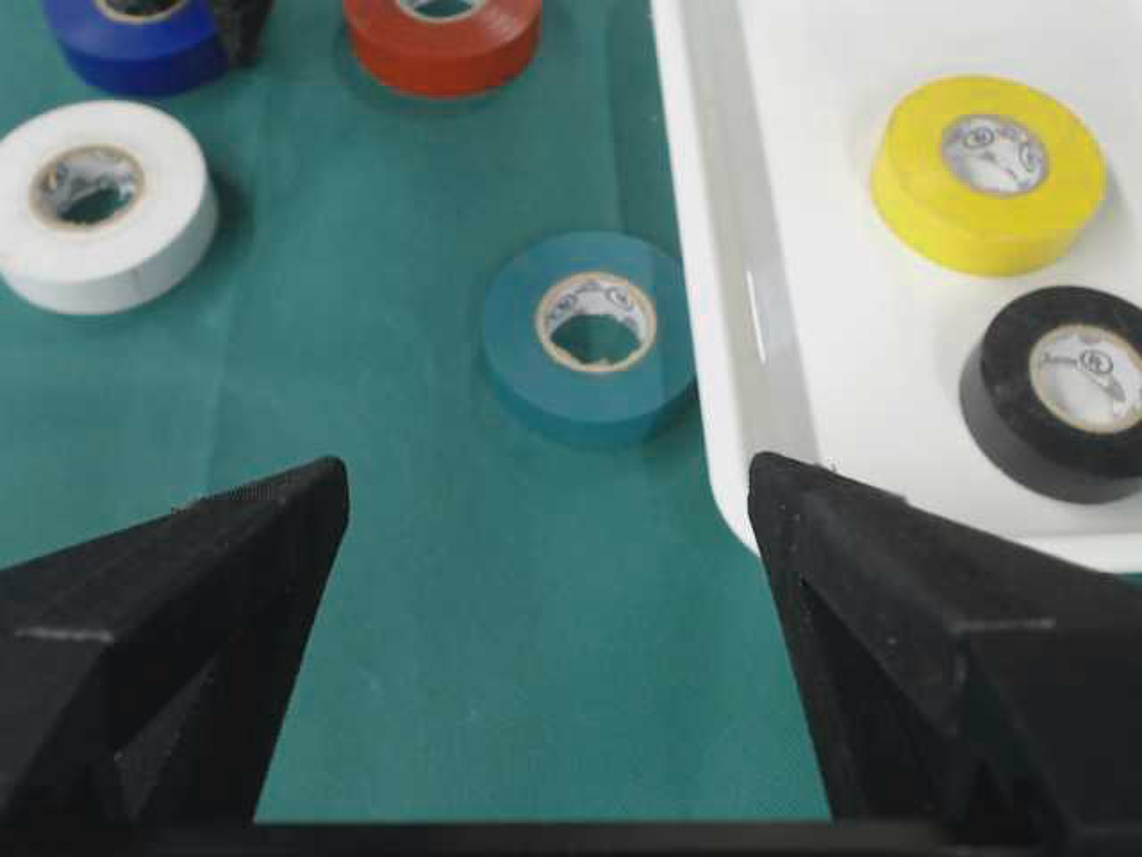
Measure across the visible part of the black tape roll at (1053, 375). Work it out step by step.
Real size: about 6.6 cm
Opposite edges: (1050, 288), (1050, 495)
Size in pixels = 495 - 288 = 207 px
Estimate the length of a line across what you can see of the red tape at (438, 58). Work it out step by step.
Real size: about 6.5 cm
Opposite edges: (355, 49), (536, 49)
Size in pixels = 536 - 355 = 181 px
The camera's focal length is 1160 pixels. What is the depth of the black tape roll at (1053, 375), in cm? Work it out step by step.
Depth = focal length * real size / size in pixels = 1160 * 6.6 / 207 = 37.0 cm
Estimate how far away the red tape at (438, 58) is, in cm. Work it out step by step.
Depth = focal length * real size / size in pixels = 1160 * 6.5 / 181 = 41.7 cm
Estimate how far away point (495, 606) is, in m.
0.325
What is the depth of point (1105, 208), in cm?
39.9
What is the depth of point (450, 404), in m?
0.356
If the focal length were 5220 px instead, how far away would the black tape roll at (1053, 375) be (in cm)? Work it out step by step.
Depth = focal length * real size / size in pixels = 5220 * 6.6 / 207 = 166.4 cm
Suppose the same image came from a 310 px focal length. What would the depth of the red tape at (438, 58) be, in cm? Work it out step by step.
Depth = focal length * real size / size in pixels = 310 * 6.5 / 181 = 11.1 cm
